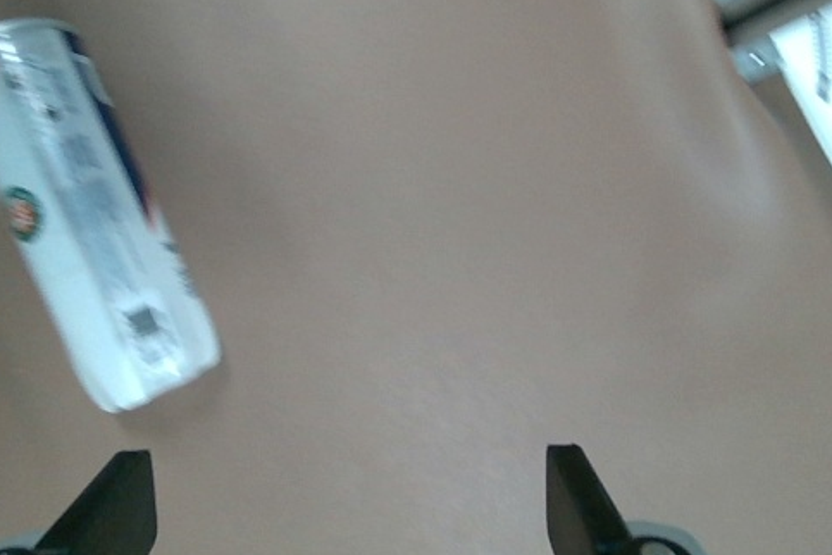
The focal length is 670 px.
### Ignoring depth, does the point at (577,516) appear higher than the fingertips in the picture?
No.

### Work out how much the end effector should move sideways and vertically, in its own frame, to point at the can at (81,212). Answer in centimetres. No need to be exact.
Go 15cm to the left and 4cm up.

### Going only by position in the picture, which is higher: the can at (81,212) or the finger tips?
In the picture, the can at (81,212) appears higher than the finger tips.

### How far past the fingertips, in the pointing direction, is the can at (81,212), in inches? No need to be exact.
Something like 7in.

